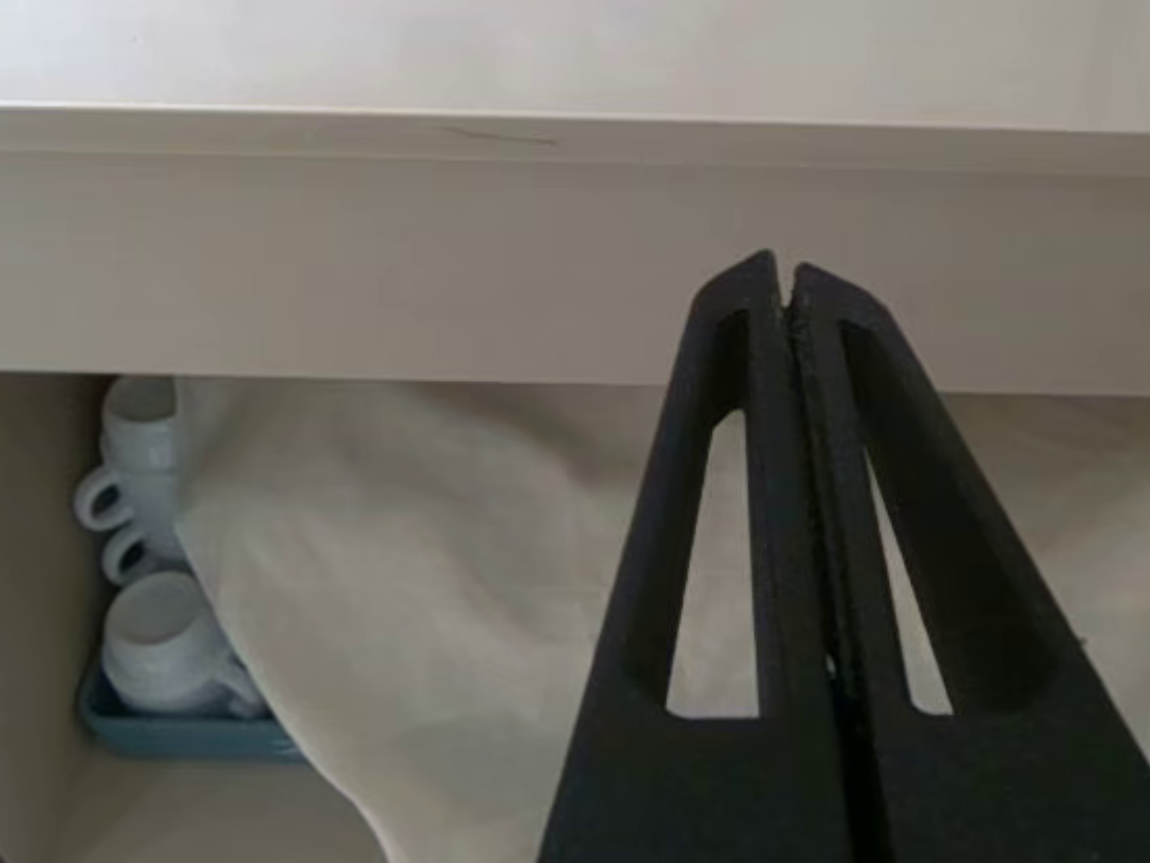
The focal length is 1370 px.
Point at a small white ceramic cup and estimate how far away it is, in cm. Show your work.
Position in the image: (171, 663)
Opposite edges: (127, 586), (198, 711)
Span in pixels = sqrt((198 - 127)^2 + (711 - 586)^2) = 144 px
Physical span ≈ 7.7 cm
Depth = focal length * physical span / span in pixels = 1370 * 7.7 / 144 = 73.3 cm
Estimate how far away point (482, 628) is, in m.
0.673
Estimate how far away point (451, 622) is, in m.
0.673
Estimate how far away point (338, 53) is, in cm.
37.2
